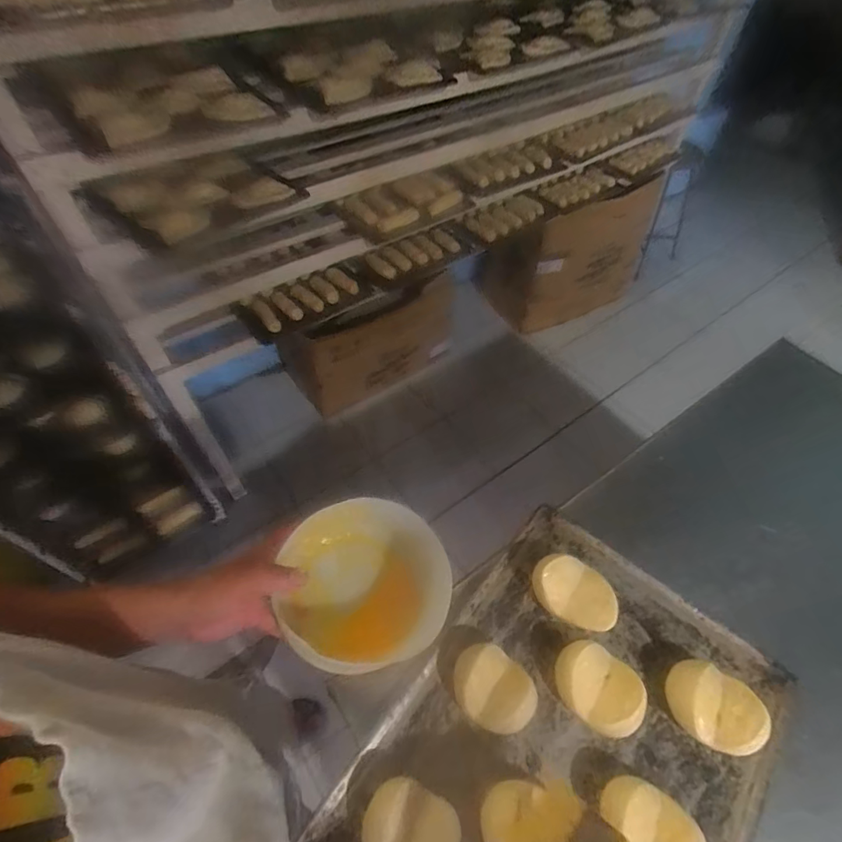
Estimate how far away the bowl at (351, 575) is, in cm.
48.6
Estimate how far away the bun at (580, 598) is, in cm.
54.1
